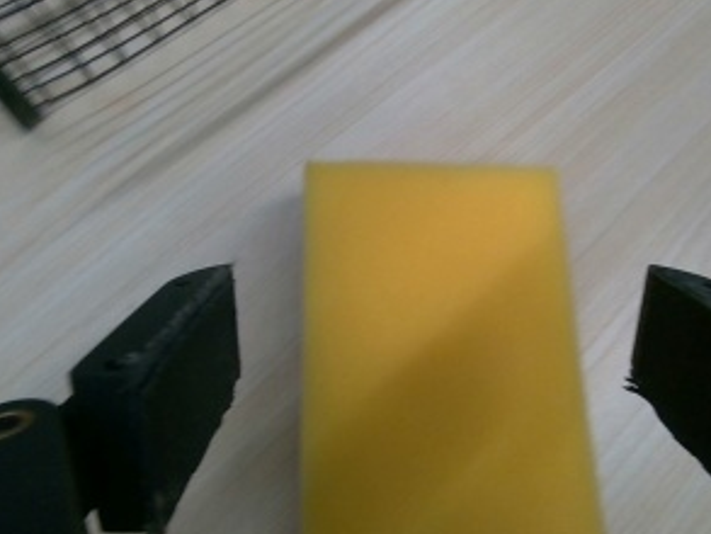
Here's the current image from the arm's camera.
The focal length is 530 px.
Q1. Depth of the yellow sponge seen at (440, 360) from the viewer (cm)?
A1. The camera is 12.2 centimetres from the yellow sponge seen at (440, 360).

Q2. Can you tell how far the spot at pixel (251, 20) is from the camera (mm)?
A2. It's 183 millimetres away.

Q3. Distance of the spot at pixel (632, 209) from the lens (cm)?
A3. 17.4 centimetres, roughly.

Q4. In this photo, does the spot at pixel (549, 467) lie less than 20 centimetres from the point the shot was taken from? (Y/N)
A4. Y

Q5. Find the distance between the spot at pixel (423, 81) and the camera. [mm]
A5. I'd say 181 millimetres.

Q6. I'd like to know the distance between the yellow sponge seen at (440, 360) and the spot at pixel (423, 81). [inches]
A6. ~4.1 inches

